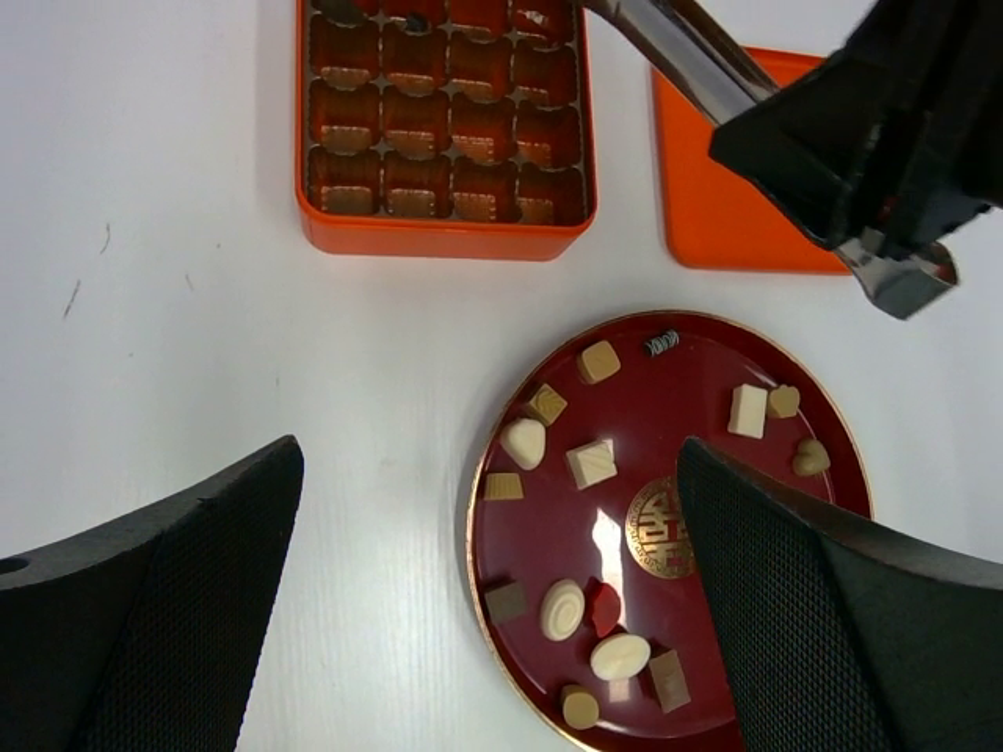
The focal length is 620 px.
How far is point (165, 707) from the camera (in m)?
0.087
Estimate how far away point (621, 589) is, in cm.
41.5
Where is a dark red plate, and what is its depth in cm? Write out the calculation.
Pixel: (590, 536)
Edge pixels: (546, 719), (756, 336)
Apparent size = sqrt((756 - 546)^2 + (719 - 336)^2) = 437 px
True size: about 29.5 cm
Distance from the camera = focal length * true size / apparent size = 620 * 29.5 / 437 = 41.9 cm
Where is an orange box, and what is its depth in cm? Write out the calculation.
Pixel: (423, 160)
Edge pixels: (296, 130), (591, 130)
Apparent size = 591 - 296 = 295 px
True size: about 18.3 cm
Distance from the camera = focal length * true size / apparent size = 620 * 18.3 / 295 = 38.5 cm
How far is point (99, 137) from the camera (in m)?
0.377
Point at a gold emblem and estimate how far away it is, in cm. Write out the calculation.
Pixel: (655, 533)
Edge pixels: (644, 488), (668, 579)
Apparent size = sqrt((668 - 644)^2 + (579 - 488)^2) = 94 px
True size: about 6.5 cm
Distance from the camera = focal length * true size / apparent size = 620 * 6.5 / 94 = 42.9 cm
